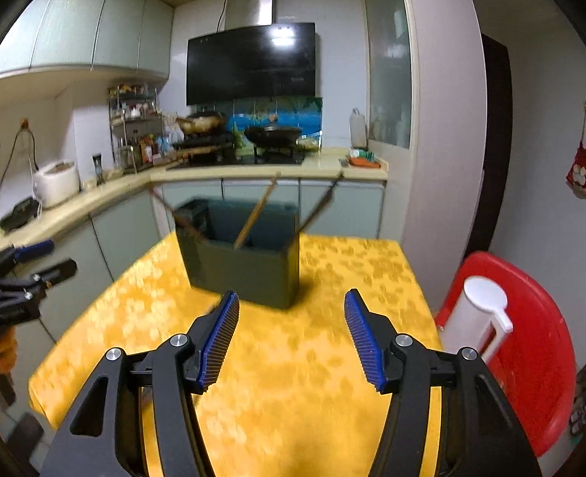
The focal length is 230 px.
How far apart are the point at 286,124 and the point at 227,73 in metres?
0.525

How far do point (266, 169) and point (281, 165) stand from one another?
7.1 cm

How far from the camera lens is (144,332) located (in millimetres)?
314

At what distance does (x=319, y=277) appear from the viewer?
0.467 metres

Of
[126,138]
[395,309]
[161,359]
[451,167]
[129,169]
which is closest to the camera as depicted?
[161,359]

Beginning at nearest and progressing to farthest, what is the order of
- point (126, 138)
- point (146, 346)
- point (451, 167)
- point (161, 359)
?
point (161, 359), point (146, 346), point (451, 167), point (126, 138)

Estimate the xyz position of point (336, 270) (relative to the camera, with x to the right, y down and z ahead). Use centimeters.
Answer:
(9.2, 6.7, 49.0)

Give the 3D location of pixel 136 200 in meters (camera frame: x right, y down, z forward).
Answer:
(-0.791, -0.190, 0.981)

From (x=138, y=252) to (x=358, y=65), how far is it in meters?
1.716

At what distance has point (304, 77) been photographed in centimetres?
114.3

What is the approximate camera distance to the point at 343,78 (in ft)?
4.029

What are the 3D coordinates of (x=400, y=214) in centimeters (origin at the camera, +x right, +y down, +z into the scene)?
(39.8, -8.7, 80.2)

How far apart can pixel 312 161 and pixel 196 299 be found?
0.945m

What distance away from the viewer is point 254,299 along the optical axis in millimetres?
387

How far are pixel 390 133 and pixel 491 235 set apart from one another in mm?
1513

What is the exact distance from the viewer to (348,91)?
4.151 ft

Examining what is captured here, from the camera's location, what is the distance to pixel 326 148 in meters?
1.451

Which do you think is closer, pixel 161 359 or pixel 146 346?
pixel 161 359

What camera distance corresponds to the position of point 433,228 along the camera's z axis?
758mm

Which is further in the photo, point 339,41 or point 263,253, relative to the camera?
point 339,41

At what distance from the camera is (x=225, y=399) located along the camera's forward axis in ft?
0.765

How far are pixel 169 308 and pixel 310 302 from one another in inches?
10.20
